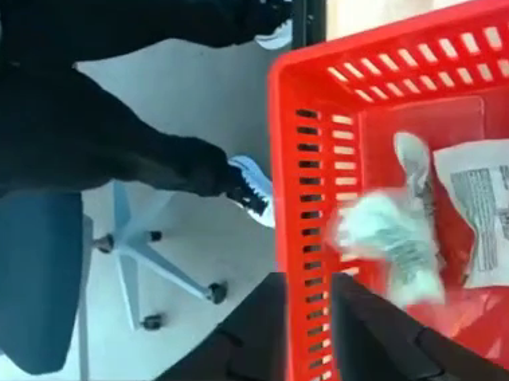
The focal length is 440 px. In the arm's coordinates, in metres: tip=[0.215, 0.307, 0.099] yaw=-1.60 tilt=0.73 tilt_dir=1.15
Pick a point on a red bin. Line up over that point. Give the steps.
Red bin: pixel (292, 157)
Spot straight below the gripper: (448, 248)
Error right in the image: about -0.046 m
Error up in the image: about 0.038 m
Image right, in the arm's axes = (cos(yaw), sin(yaw)) = (cos(-1.60), sin(-1.60)) = (-0.029, -1.000)
Image up, in the arm's axes = (-sin(yaw), cos(yaw)) = (1.000, -0.029)
Move = error right * image right + error up * image up = -0.046 * (-0.029, -1.000) + 0.038 * (1.000, -0.029) = (0.039, 0.045) m
Goal = tip + move = (0.215, 0.307) + (0.039, 0.045) = (0.254, 0.352) m
Length of the move = sqrt(0.039^2 + 0.045^2) = 0.060 m
Lined up already (within 0.02 m)? 0.060 >= 0.02, so no
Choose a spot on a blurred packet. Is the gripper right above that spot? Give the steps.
Blurred packet: pixel (386, 243)
Spot straight below the gripper: (448, 248)
Error right in the image: about -0.023 m
Error up in the image: about 0.001 m
Image right, in the arm's axes = (cos(yaw), sin(yaw)) = (cos(-1.60), sin(-1.60)) = (-0.029, -1.000)
Image up, in the arm's axes = (-sin(yaw), cos(yaw)) = (1.000, -0.029)
Move = error right * image right + error up * image up = -0.023 * (-0.029, -1.000) + 0.001 * (1.000, -0.029) = (0.002, 0.023) m
Goal = tip + move = (0.215, 0.307) + (0.002, 0.023) = (0.217, 0.330) m
Length of the move = sqrt(0.002^2 + 0.023^2) = 0.023 m
Lined up (within 0.02 m)? 0.023 >= 0.02, so no
